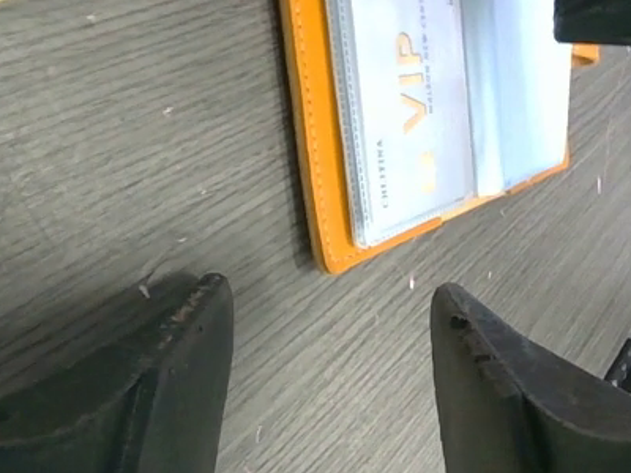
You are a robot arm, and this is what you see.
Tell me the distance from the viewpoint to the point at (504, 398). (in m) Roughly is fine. approximately 0.08 m
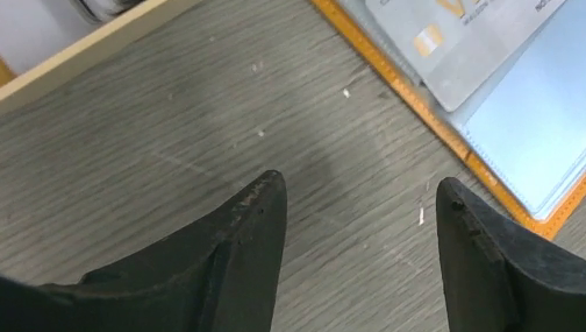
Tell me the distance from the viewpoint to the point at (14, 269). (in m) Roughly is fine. approximately 0.17 m
